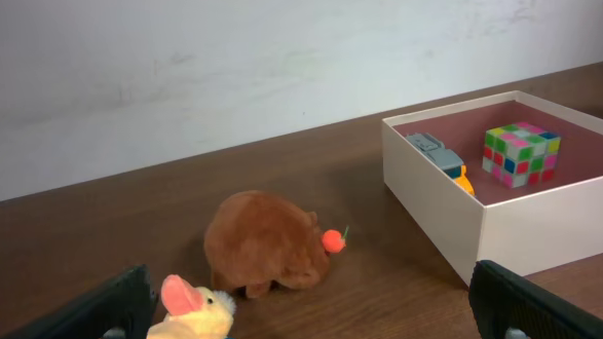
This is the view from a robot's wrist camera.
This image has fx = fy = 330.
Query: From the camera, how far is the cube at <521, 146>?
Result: 37.7 cm
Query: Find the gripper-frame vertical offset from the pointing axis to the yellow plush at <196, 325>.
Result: down: 14.0 cm
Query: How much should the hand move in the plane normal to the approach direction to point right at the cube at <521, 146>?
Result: right: 23.4 cm, then down: 7.8 cm
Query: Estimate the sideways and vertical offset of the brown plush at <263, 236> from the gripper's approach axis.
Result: left: 4.4 cm, then down: 10.9 cm
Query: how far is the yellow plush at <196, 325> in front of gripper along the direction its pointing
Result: 9.3 cm
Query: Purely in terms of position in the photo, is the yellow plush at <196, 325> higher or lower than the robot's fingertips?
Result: lower
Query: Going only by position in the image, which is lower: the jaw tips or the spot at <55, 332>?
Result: the spot at <55, 332>
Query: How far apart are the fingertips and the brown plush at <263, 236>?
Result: 19.5 cm
